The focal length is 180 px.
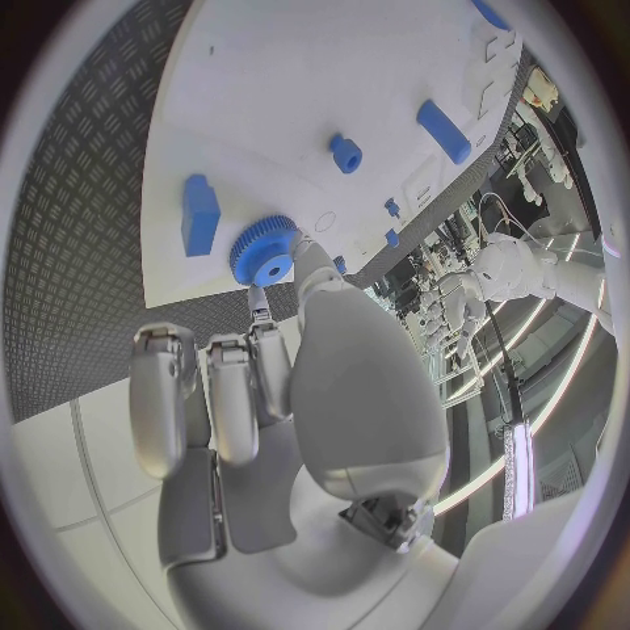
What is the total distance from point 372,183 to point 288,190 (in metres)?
0.092

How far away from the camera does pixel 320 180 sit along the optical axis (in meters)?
0.113

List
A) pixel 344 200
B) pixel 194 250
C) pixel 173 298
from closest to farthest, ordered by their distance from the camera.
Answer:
1. pixel 194 250
2. pixel 173 298
3. pixel 344 200

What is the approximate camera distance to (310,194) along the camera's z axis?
12.1 cm

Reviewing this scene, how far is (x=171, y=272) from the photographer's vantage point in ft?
0.326

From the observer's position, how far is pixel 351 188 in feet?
0.456

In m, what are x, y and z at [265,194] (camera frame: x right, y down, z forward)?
(-0.027, -0.060, 0.099)

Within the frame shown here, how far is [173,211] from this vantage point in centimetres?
7.0

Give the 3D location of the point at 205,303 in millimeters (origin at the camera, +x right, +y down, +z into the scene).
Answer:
(-106, -9, 164)

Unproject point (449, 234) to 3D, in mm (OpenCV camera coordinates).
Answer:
(690, -316, 676)

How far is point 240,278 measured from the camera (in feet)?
0.433

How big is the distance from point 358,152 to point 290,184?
4.8cm

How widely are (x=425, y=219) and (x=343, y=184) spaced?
38.9 cm

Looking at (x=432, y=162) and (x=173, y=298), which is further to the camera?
(x=432, y=162)

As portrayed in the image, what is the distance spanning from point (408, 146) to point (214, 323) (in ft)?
0.879

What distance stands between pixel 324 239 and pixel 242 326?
16.6 cm

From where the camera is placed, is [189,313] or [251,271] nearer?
[251,271]

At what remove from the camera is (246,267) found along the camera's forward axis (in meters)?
0.126

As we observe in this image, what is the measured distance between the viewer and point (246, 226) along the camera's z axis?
0.366ft

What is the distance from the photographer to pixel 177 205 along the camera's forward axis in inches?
2.70

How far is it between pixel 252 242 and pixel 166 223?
56 millimetres

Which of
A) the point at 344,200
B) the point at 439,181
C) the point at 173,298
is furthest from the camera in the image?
the point at 439,181

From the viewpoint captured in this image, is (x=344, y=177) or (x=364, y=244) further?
(x=364, y=244)
